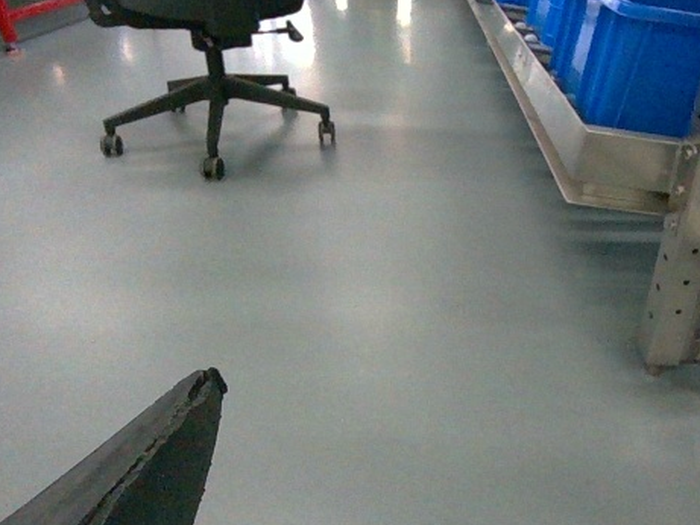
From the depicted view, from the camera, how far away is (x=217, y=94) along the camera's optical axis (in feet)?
5.686

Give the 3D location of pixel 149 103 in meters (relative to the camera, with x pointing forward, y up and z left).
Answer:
(1.763, 0.448, 0.560)

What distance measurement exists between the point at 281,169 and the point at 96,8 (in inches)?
24.52

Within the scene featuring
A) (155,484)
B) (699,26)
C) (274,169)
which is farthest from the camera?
(274,169)

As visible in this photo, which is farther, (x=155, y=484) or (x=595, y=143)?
(x=595, y=143)

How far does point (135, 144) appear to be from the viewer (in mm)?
1835

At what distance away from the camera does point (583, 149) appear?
771 millimetres

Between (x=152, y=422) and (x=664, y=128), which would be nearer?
(x=152, y=422)

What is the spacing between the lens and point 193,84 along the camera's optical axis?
178.4 centimetres

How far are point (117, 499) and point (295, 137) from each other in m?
1.821

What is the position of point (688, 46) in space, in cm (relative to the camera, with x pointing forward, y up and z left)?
(72.2, 27.3, -42.5)

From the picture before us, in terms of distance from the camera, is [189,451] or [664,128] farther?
[664,128]

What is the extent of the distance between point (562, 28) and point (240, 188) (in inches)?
33.93

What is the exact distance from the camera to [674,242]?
30.53 inches

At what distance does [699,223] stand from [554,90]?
30.8 centimetres

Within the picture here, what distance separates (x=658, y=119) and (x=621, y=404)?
0.410 meters

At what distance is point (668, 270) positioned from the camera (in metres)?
0.798

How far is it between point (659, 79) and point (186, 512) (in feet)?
2.735

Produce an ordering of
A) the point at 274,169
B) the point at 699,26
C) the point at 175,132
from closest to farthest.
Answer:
the point at 699,26
the point at 274,169
the point at 175,132

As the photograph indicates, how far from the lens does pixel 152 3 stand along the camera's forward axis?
146.0 cm

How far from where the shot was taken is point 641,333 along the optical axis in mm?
899

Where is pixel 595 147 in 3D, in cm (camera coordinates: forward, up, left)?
(76.8, 15.0, -32.2)

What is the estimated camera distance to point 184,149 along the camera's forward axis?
70.38 inches
